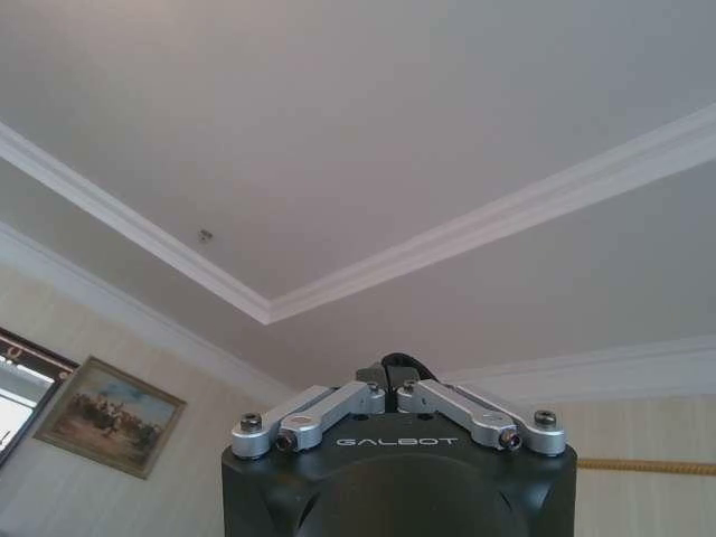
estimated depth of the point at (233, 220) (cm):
244.7
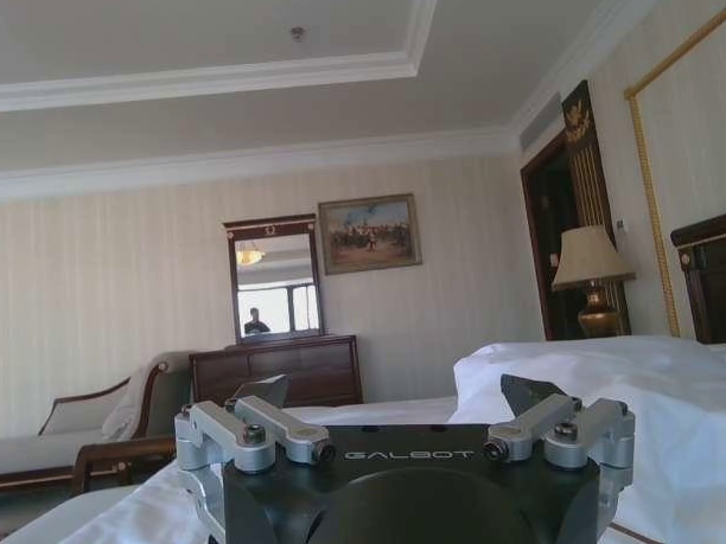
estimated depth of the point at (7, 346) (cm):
370.7
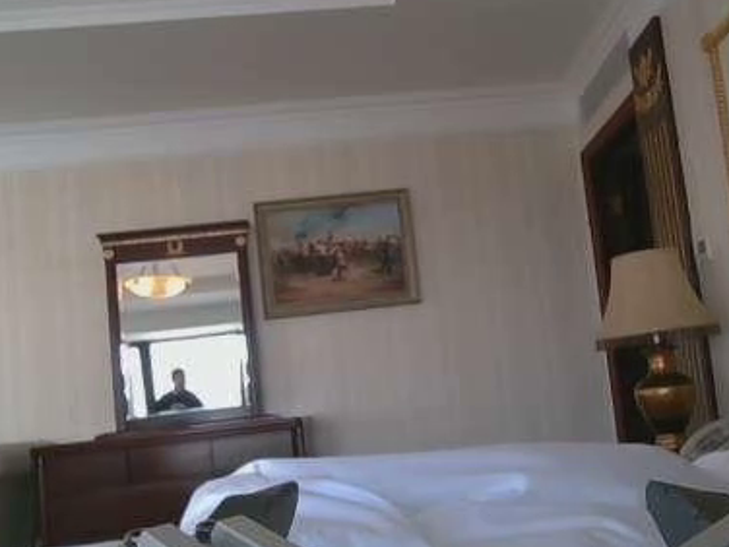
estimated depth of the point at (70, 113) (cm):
400.2
